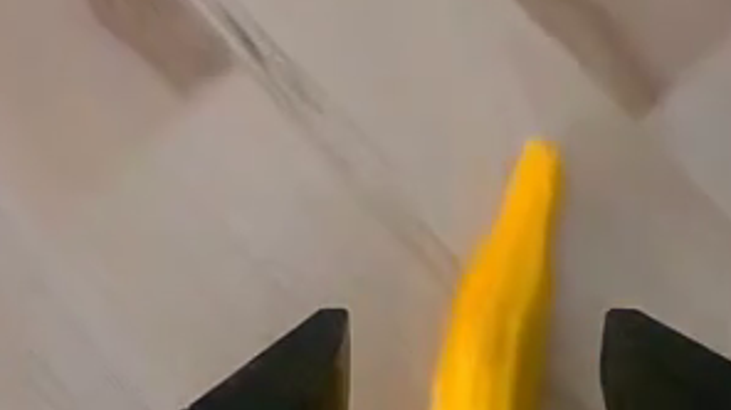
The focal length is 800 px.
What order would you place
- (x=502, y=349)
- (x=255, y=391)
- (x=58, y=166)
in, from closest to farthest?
(x=255, y=391)
(x=502, y=349)
(x=58, y=166)

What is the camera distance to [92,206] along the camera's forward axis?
143mm

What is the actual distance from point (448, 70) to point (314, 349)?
0.223ft

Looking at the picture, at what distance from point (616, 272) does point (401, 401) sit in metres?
0.042

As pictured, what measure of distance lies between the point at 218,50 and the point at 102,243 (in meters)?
0.039

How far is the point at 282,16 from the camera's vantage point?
14.6 centimetres

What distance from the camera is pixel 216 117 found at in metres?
0.144

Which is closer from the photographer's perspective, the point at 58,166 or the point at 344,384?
the point at 344,384

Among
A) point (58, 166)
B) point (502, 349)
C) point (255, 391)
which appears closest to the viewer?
point (255, 391)

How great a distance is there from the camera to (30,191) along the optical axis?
0.473 feet

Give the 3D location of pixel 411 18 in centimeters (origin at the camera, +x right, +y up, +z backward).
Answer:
(0.8, 3.3, -14.4)

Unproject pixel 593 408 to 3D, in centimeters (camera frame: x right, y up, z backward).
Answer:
(3.8, -3.4, -13.1)

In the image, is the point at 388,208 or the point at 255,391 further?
the point at 388,208

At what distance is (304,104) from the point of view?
14.3 centimetres

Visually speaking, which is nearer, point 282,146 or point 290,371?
point 290,371

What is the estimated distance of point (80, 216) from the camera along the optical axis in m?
0.143

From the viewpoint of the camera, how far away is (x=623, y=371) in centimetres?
9.6

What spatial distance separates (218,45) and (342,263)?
45 millimetres

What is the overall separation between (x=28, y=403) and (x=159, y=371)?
2.3 cm

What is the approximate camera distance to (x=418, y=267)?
5.39 inches

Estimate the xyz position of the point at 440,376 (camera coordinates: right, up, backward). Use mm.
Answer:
(12, -27, -126)

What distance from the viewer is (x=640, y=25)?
14.0cm

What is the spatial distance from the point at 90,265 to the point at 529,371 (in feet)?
0.252
